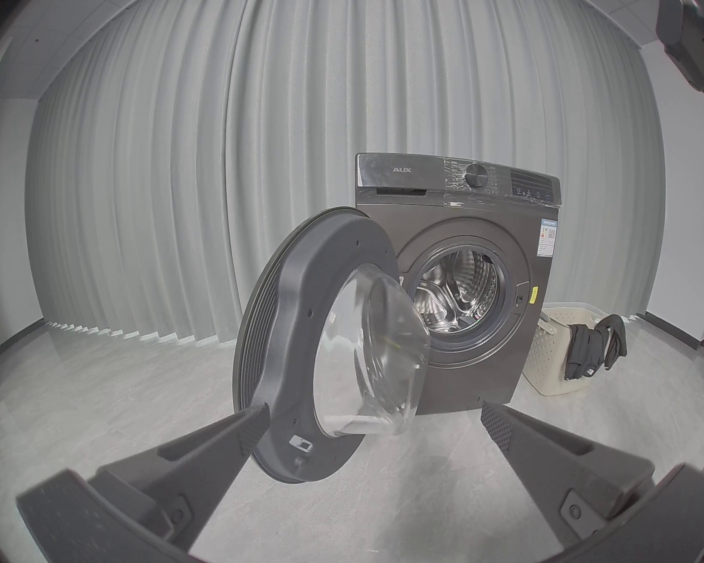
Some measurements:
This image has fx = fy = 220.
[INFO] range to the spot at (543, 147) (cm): 84.9
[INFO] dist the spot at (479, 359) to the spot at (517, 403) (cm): 36.6
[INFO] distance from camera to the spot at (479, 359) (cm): 62.7
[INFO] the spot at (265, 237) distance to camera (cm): 106.9
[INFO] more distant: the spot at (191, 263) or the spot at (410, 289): spot at (191, 263)
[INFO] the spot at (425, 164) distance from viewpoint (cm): 48.9
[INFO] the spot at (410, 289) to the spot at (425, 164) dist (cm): 31.9
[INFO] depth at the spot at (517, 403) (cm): 69.2
